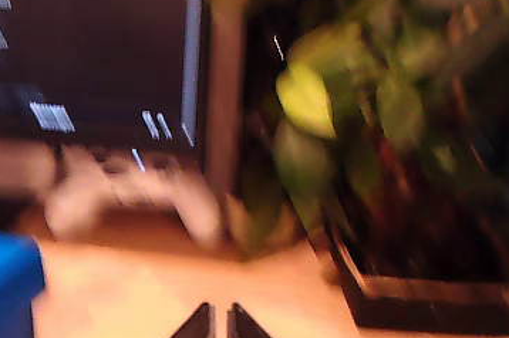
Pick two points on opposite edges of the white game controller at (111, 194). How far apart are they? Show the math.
True span ≈ 15.5 cm
Opposite edges: (51, 191), (215, 201)
Span in pixels = √((215 − 51)² + (201 − 191)²) = 164 px
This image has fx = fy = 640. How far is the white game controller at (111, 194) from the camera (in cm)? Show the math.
Depth = focal length × true span ÷ span in pixels = 640 × 15.5 ÷ 164 = 60.5 cm
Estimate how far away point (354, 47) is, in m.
0.423
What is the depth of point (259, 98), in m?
0.562
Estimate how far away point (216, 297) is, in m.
0.504
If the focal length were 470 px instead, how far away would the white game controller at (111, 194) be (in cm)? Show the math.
Depth = focal length × true span ÷ span in pixels = 470 × 15.5 ÷ 164 = 44.4 cm
